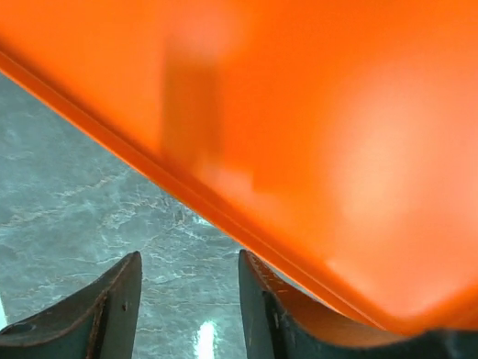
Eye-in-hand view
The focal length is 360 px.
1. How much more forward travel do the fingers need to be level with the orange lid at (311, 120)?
5.2 cm
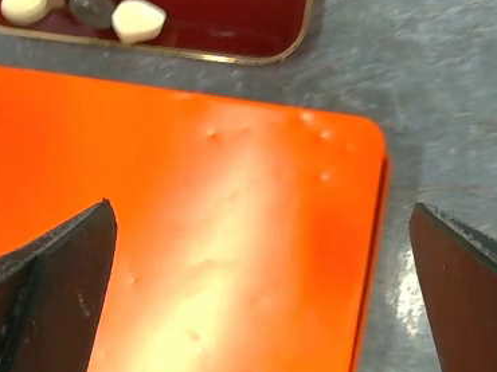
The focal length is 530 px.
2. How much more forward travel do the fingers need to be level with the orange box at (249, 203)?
7.6 cm
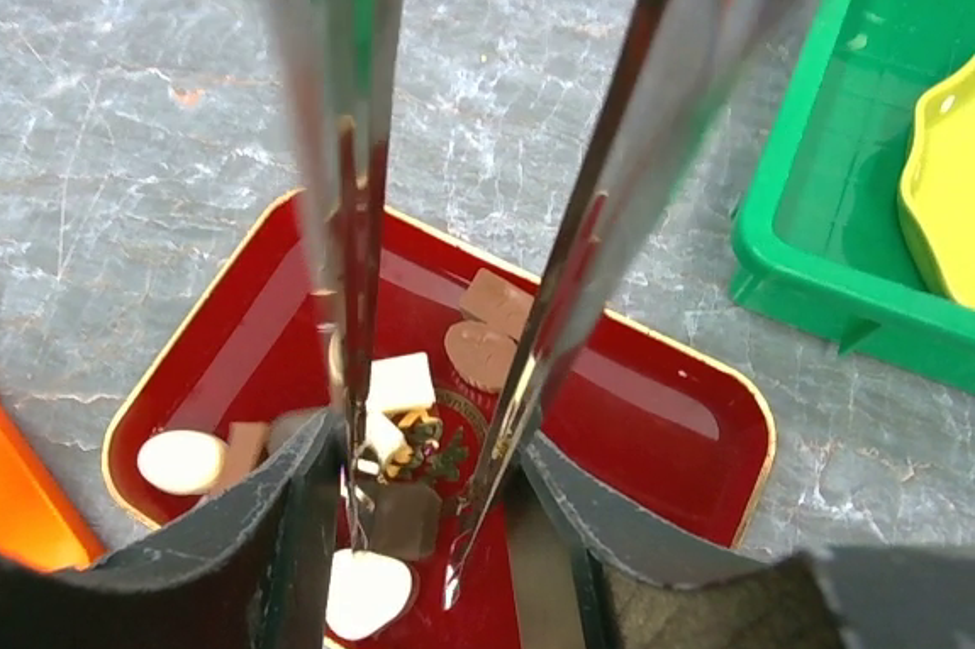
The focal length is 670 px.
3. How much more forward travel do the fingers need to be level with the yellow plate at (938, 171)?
16.7 cm
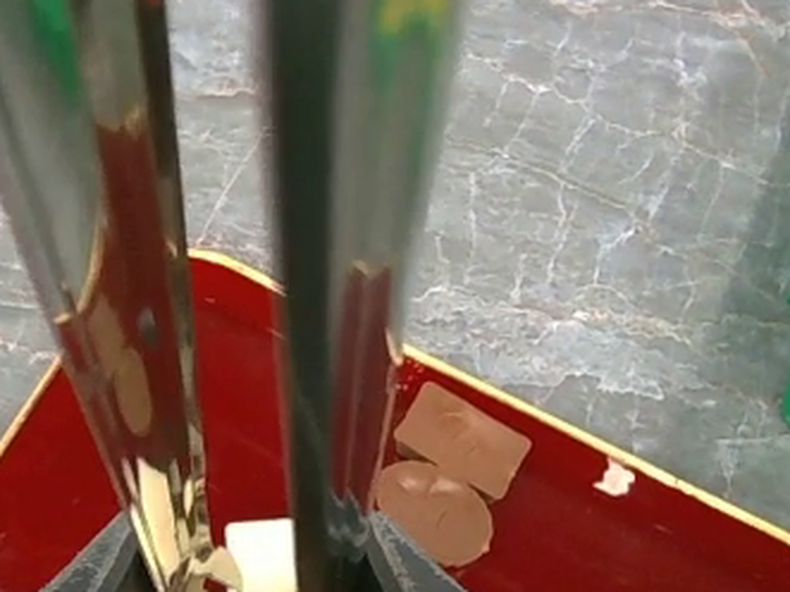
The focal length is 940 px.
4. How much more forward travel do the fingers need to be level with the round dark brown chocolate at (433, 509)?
6.9 cm
